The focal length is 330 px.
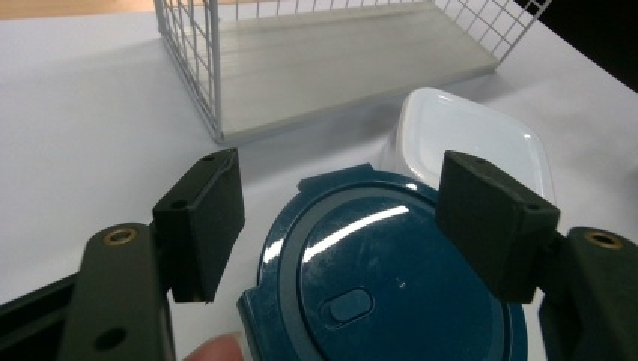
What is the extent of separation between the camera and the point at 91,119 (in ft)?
0.872

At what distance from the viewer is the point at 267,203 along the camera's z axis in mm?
258

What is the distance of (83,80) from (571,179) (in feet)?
1.639

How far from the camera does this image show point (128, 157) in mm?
254

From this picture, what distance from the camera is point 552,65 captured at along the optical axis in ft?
1.647

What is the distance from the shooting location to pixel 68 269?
0.659 feet

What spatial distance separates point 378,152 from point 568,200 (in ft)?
0.687

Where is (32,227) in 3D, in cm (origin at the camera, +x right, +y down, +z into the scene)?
(-18.6, 3.0, 21.0)

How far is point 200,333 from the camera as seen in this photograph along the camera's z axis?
0.649 ft

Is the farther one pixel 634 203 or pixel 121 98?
pixel 634 203

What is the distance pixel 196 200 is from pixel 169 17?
303 mm

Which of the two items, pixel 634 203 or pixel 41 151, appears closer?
pixel 41 151

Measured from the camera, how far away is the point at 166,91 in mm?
300

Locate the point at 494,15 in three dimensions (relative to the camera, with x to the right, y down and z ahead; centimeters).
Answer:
(29.9, -28.2, 55.3)

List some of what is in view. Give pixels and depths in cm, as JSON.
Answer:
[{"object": "blue lid", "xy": [376, 286], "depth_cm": 16.7}, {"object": "white container", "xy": [470, 139], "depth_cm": 25.8}]

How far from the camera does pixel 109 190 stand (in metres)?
0.235

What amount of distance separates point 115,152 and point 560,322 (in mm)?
285

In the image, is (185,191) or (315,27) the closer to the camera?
(185,191)
